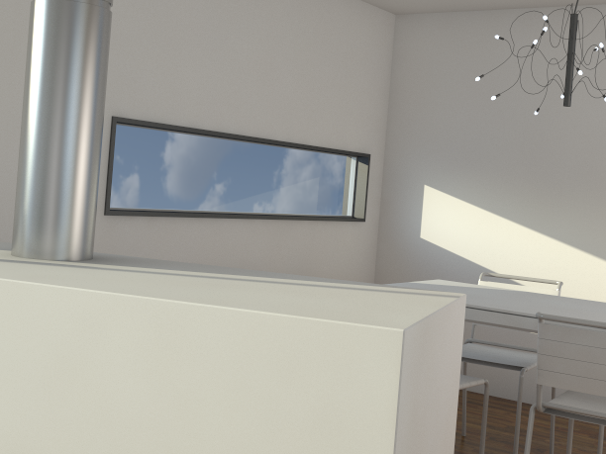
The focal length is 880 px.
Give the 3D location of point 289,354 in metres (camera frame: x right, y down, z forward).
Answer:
(-0.03, 0.25, 1.72)

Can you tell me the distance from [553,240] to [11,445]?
11.4ft

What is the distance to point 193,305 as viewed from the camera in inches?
70.5

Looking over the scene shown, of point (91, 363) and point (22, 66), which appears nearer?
point (91, 363)

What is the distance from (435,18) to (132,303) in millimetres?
3814

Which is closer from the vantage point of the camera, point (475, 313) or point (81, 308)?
point (81, 308)

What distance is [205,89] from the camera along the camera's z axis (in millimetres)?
4043

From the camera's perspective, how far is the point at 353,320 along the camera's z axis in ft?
5.61

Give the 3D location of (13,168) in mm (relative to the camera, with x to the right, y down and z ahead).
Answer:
(-1062, -216, 3256)

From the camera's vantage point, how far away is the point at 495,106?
497cm

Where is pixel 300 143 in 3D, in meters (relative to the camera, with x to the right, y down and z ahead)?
(-0.01, -0.44, 4.68)

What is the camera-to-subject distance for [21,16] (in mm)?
3218

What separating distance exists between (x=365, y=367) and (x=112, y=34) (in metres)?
2.34

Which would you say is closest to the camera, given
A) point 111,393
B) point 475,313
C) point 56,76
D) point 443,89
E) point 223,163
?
point 111,393

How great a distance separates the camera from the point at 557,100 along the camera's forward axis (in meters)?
4.75

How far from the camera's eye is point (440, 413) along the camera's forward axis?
6.90ft

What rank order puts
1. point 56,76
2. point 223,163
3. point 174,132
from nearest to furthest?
1. point 56,76
2. point 174,132
3. point 223,163

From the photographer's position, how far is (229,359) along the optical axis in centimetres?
177

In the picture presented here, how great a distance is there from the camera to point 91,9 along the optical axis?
239 cm

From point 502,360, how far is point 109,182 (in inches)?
69.8

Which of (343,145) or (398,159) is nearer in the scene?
(343,145)

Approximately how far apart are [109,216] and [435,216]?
2.21 meters

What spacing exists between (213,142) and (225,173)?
177 millimetres
